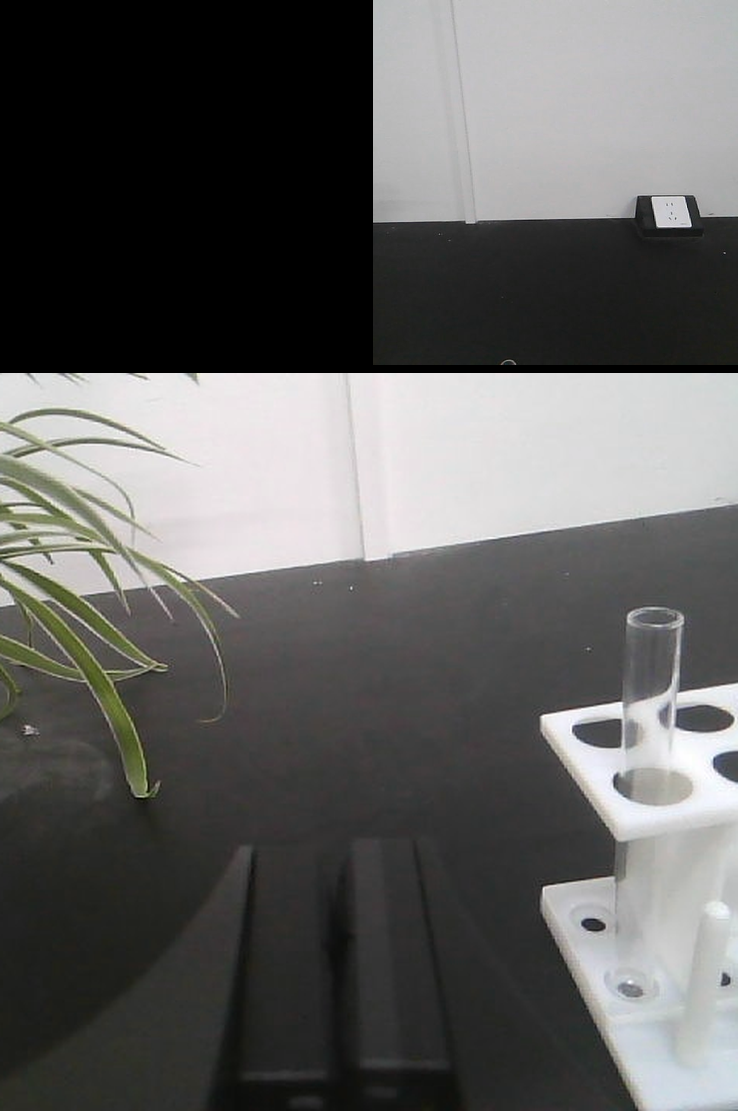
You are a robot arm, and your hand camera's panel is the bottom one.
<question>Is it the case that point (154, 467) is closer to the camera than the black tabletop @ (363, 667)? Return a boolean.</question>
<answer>false</answer>
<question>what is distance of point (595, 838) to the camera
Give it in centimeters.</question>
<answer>36.7 centimeters</answer>
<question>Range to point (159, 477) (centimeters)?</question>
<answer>70.6 centimeters</answer>
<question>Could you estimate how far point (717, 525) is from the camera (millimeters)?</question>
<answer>750 millimeters</answer>
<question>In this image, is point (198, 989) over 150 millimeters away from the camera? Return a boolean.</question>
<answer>false</answer>
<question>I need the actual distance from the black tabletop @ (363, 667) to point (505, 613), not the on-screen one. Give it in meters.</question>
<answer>0.139 meters</answer>
